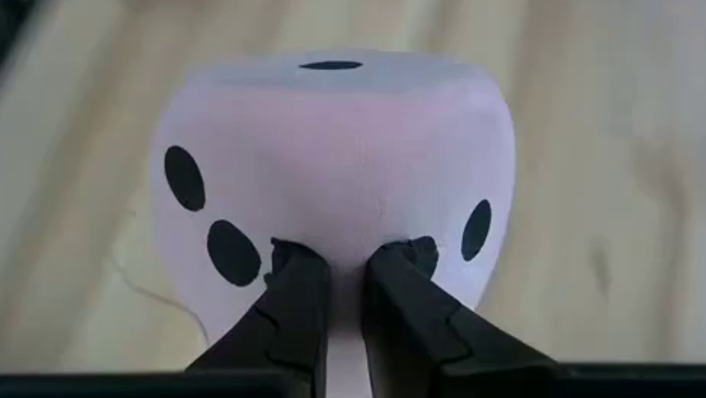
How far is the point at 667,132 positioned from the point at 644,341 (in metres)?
0.139

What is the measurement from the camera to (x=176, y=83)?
1.136 ft

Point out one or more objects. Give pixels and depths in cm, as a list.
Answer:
- pink die (336, 176): 9.3 cm

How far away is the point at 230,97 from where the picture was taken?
0.333 feet

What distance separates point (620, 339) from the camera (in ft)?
1.027

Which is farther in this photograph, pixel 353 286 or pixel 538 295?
pixel 538 295

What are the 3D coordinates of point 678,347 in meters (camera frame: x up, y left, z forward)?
(-0.087, -0.191, 0.313)

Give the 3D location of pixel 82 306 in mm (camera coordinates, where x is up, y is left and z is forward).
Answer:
(-69, 175, 303)

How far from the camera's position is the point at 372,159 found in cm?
9.5

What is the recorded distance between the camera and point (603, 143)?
1.138 feet

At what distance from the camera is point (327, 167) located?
3.68 inches

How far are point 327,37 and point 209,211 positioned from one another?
0.910 ft

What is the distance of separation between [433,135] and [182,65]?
299 millimetres

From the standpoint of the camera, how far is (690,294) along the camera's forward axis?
0.322m

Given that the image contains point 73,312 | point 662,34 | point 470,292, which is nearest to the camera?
point 470,292

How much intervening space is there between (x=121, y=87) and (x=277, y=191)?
11.89 inches

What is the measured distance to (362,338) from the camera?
3.85 inches

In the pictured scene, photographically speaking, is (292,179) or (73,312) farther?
(73,312)
